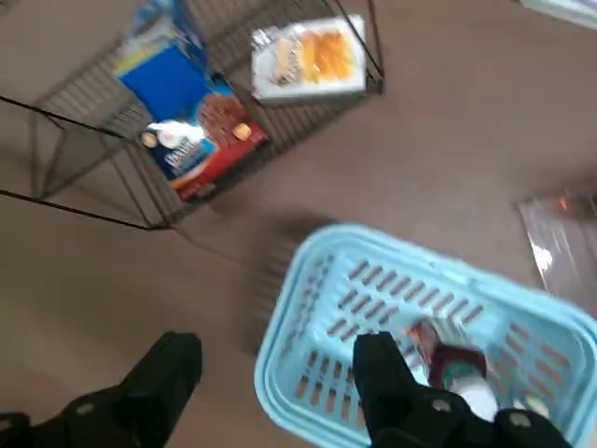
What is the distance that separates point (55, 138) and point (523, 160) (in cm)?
76.3

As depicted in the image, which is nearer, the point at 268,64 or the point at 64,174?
the point at 268,64

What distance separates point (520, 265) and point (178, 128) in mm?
528

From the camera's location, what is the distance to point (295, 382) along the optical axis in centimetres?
44.0

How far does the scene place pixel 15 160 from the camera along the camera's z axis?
65.2 cm

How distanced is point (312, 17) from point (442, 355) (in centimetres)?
50.2

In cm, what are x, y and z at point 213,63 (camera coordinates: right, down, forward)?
(-14.1, -26.3, 57.3)

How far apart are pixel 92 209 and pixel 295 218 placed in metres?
0.36

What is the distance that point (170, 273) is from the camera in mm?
604

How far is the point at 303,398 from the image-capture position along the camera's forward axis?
0.42 m

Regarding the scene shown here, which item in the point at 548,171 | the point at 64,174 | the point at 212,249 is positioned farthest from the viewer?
the point at 64,174

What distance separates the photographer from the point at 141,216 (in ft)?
1.99

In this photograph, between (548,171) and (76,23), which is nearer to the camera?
(548,171)

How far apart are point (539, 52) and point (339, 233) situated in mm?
399

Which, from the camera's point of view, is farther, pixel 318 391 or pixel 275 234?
pixel 275 234

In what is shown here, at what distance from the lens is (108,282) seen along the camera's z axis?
0.62m

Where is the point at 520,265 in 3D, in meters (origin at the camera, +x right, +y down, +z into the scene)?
(0.310, 0.053, 0.506)

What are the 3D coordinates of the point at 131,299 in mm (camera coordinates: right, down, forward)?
(-292, 123, 619)

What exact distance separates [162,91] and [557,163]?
1.666 feet

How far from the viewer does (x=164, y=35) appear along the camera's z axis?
0.965 feet

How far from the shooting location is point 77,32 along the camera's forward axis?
61.9cm

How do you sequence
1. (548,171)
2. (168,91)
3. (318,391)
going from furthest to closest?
(548,171), (318,391), (168,91)

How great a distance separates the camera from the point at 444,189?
20.53 inches
